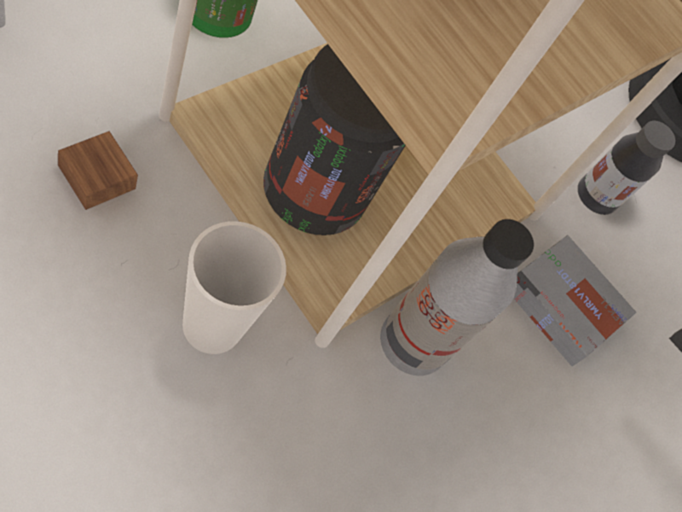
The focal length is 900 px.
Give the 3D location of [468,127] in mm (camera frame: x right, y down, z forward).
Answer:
(64, -64, 448)

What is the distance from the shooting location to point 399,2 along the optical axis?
21.06 inches

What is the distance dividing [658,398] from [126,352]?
447 millimetres

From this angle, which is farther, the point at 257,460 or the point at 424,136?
the point at 257,460

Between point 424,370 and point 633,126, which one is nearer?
point 424,370

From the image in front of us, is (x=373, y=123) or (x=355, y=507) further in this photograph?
(x=355, y=507)

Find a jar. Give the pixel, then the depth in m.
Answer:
(329, 151), 0.626 m

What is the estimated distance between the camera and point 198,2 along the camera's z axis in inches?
30.82

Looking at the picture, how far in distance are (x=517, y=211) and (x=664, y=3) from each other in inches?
9.57

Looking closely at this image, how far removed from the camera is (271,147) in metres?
0.757

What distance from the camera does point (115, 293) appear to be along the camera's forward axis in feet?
2.214

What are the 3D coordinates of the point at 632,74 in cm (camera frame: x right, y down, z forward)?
(18.7, -11.6, 57.4)

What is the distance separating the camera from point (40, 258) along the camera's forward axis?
2.200 feet

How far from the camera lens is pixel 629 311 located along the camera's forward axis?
77.0 centimetres

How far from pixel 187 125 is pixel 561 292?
343 millimetres

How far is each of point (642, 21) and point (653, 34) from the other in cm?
1.1

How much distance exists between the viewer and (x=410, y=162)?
791mm

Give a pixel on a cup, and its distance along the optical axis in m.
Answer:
(232, 279), 0.664 m

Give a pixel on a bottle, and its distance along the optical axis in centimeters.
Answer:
(625,168), 78.7 centimeters

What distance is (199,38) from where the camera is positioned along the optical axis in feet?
2.641
